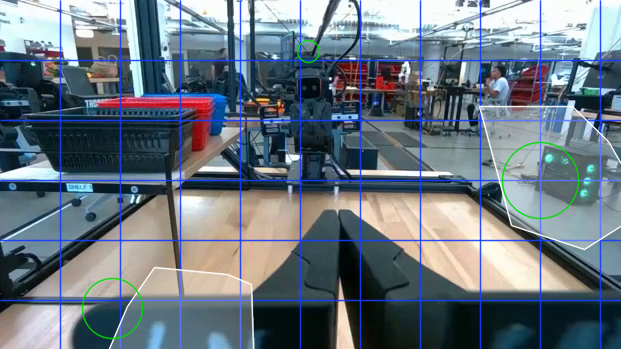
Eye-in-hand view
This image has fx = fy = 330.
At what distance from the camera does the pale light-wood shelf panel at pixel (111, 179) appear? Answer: Its depth is about 0.37 m.
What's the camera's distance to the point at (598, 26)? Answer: Around 3.83 m.
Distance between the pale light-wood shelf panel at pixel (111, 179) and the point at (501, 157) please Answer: About 4.25 m apart.
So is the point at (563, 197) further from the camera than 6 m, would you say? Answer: no
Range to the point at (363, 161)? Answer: About 2.69 m from the camera.
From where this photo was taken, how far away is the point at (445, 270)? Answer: That's 0.45 m.
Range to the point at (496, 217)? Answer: 0.63 m, roughly.
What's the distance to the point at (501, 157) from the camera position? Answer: Looks like 3.81 m.
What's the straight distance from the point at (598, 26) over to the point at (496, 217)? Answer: Roughly 4.83 m in a straight line.
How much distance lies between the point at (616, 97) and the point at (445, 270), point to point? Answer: Best guess: 3.79 m.
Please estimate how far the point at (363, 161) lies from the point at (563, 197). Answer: They're about 1.93 m apart.
